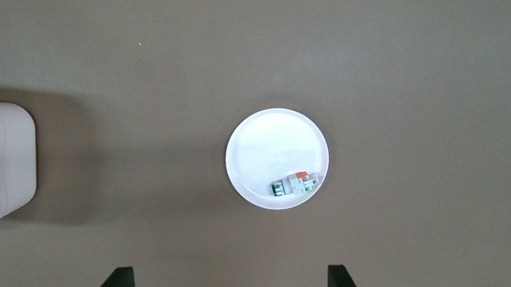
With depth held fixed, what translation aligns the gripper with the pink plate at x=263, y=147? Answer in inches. right: 1.4 in / up: 0.7 in
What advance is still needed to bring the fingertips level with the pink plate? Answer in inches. 17.4 in
